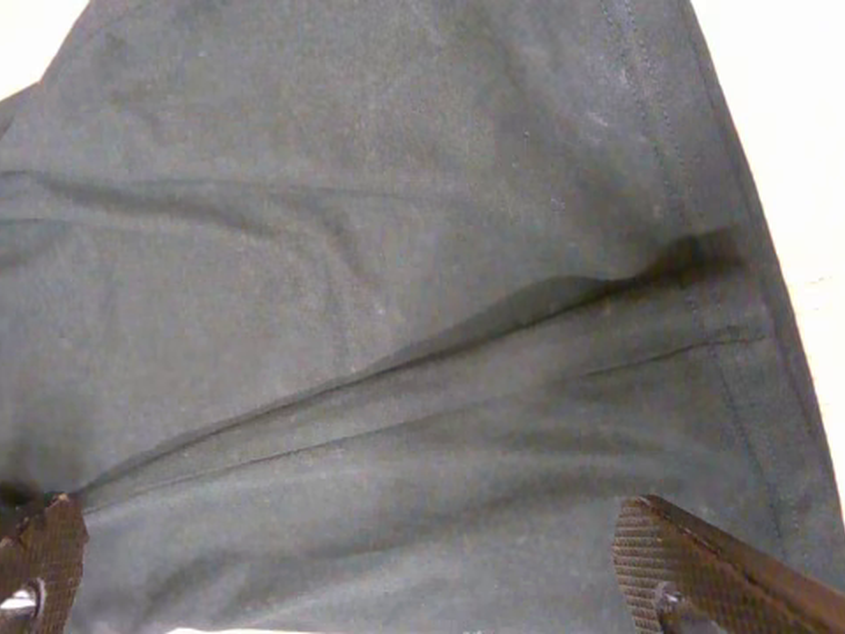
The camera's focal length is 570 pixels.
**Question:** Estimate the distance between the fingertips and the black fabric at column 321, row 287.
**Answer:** 0.162 m

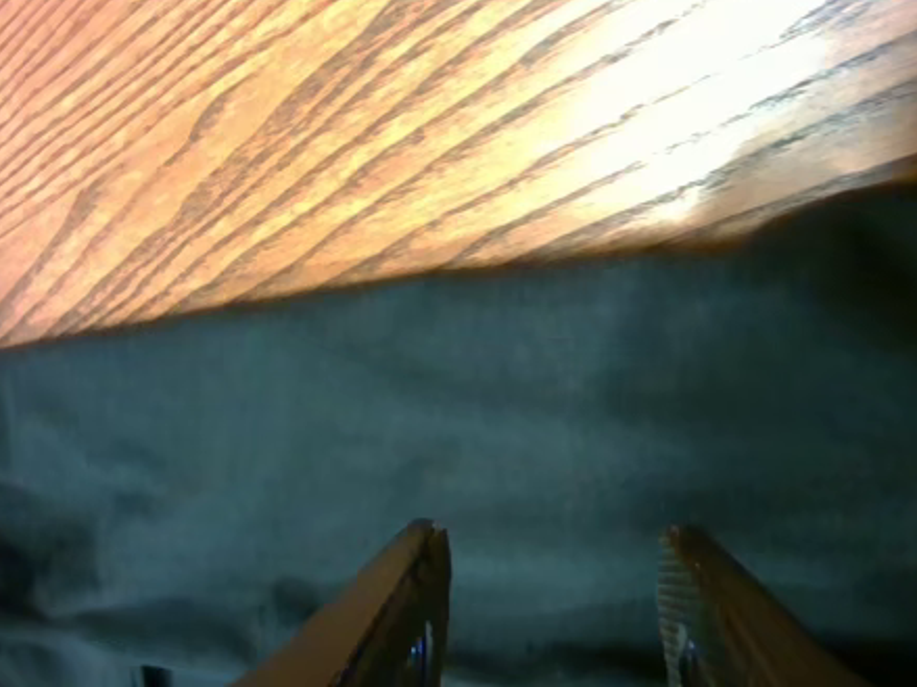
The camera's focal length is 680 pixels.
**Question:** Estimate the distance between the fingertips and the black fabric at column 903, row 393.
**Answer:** 0.084 m

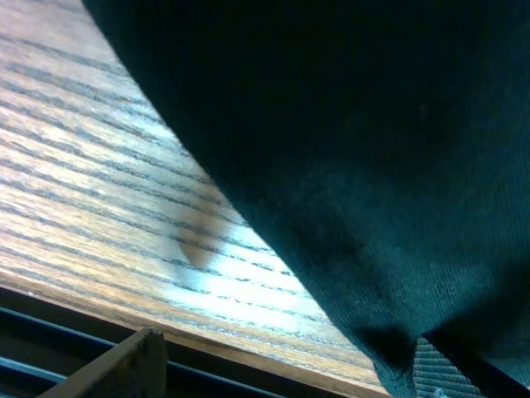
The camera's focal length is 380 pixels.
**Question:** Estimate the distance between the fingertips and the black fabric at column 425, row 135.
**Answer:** 0.061 m

